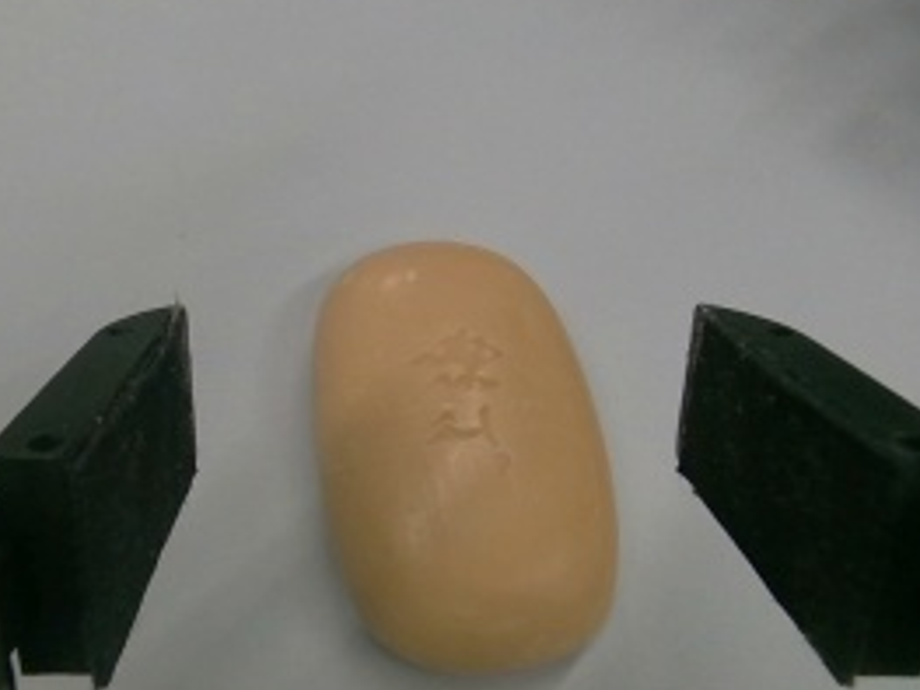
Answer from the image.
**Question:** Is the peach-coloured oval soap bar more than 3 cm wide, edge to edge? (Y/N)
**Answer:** Y

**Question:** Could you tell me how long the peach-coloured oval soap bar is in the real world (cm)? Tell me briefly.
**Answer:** Measured along its longest side, the peach-coloured oval soap bar is about 8.8 cm.

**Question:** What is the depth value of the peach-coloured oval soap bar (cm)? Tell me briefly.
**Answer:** The z-distance from the camera to the peach-coloured oval soap bar is 14.2 cm.

